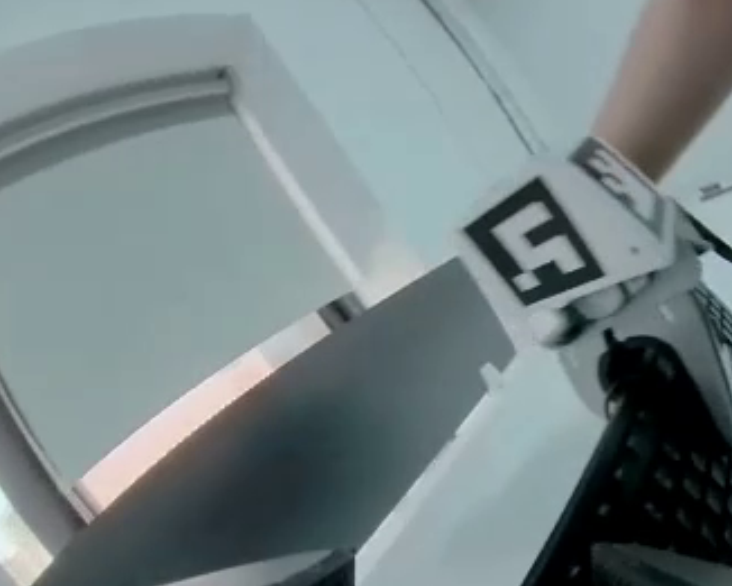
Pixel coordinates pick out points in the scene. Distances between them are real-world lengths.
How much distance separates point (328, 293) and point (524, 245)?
2.258ft

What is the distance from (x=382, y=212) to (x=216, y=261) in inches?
13.36

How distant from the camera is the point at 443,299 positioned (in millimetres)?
568

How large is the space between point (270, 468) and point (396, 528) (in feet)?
0.584

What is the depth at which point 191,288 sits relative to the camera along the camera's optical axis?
0.662m

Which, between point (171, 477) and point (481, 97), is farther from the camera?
point (481, 97)

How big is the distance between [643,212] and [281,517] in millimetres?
406

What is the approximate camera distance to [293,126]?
0.789m

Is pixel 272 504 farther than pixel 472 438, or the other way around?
pixel 472 438

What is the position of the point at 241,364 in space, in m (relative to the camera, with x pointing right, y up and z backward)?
(-0.245, -0.129, -0.670)

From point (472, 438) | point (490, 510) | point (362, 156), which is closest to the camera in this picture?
point (490, 510)

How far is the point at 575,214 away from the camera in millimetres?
113

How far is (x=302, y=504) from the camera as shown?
34.2 cm

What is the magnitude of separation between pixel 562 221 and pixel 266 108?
2.870ft

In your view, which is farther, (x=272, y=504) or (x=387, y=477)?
(x=387, y=477)

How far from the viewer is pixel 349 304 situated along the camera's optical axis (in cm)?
86.8

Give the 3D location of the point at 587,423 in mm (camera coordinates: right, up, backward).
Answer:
(249, -143, -310)

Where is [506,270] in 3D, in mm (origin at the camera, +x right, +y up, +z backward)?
(63, 13, -150)

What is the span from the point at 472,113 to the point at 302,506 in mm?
1303

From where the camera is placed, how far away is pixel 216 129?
0.836 meters

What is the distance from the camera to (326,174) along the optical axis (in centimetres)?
77.7

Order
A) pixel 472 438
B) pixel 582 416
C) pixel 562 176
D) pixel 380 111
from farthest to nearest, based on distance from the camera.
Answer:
pixel 380 111
pixel 472 438
pixel 582 416
pixel 562 176

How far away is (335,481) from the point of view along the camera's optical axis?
368mm
